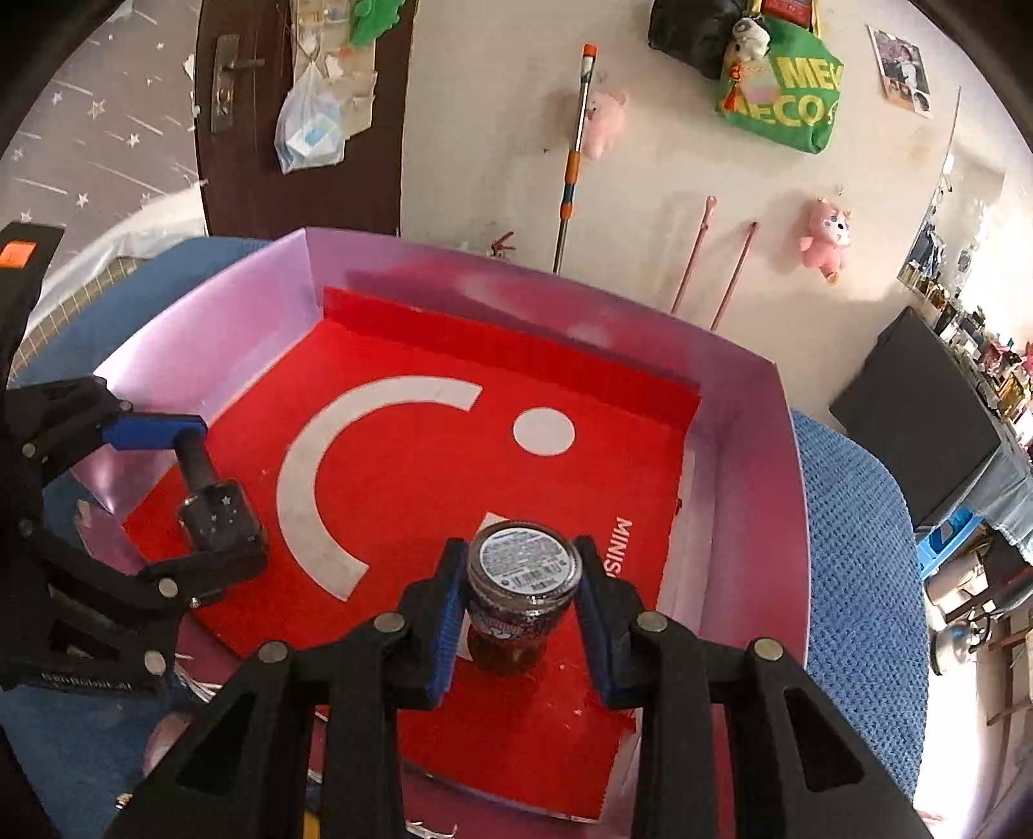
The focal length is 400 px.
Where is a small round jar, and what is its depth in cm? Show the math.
Position in the image: (521, 569)
Opposite edges: (469, 597), (572, 597)
Apparent span = 572 − 469 = 103 px
Actual span ≈ 2.6 cm
Depth = focal length × actual span ÷ apparent span = 400 × 2.6 ÷ 103 = 10.1 cm
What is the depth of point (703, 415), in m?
0.211
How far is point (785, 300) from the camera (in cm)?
100.1
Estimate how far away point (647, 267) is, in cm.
114.1
